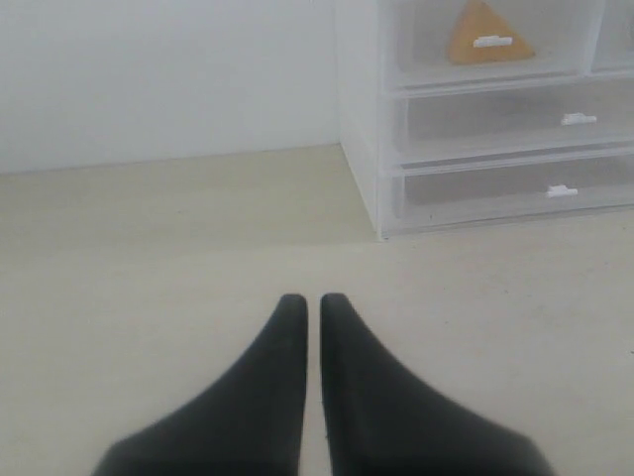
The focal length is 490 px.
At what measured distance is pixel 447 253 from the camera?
45.6 centimetres

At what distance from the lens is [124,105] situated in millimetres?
646

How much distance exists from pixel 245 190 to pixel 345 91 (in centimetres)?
17.2

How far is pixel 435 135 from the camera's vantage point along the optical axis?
44.4 cm

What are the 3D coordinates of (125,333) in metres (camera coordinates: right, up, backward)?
(-0.152, -0.094, -0.393)

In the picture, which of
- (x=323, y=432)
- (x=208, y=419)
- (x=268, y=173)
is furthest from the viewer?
(x=268, y=173)

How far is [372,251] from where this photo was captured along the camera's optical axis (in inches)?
18.37

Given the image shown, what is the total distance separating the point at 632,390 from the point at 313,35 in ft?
1.643

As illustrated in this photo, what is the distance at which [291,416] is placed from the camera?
6.3cm

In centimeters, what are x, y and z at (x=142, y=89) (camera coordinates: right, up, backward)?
(-22.5, 16.4, -63.7)

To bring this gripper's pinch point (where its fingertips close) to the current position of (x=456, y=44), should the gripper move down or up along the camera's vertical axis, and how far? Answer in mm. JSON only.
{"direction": "up", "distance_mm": 173}

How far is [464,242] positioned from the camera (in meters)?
0.469

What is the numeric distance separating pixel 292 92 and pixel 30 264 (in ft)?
1.214

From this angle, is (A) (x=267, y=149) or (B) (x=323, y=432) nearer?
(B) (x=323, y=432)

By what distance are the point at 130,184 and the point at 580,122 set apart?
512 mm

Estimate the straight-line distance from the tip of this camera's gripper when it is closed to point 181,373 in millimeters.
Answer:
266

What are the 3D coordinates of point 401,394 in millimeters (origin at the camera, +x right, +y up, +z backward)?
(12, -25, -69)

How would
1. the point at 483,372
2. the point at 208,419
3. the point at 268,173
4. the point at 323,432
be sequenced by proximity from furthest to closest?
the point at 268,173
the point at 483,372
the point at 323,432
the point at 208,419

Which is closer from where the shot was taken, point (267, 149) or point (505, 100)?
point (505, 100)

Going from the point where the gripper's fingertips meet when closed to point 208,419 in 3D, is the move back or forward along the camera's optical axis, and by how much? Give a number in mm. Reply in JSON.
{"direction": "back", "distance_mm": 57}

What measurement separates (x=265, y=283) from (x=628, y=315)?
28.9cm

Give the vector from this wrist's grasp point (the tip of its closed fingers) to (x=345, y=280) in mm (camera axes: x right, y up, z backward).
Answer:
(25, -25, -312)

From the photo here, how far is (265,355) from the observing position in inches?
3.26

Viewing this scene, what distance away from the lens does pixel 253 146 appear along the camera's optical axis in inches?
27.13

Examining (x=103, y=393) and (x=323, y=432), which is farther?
(x=103, y=393)

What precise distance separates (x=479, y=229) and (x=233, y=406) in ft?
1.498

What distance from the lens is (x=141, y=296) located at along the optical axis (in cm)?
43.2
